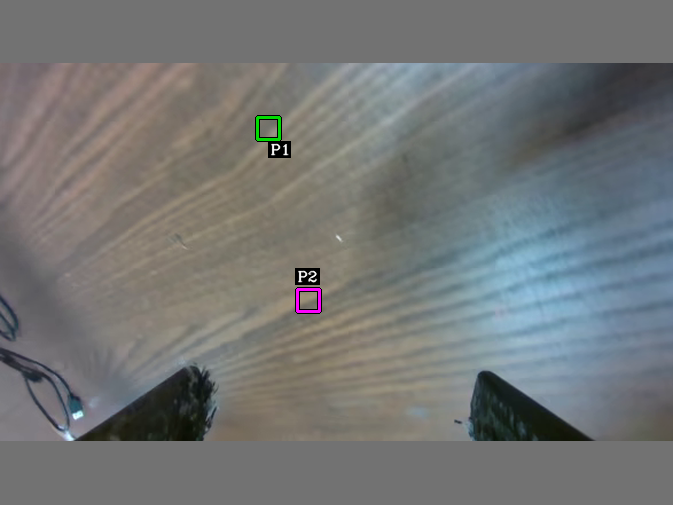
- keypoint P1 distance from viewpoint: 5.9 inches
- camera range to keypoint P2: 7.8 inches
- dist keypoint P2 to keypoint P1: 3.6 inches
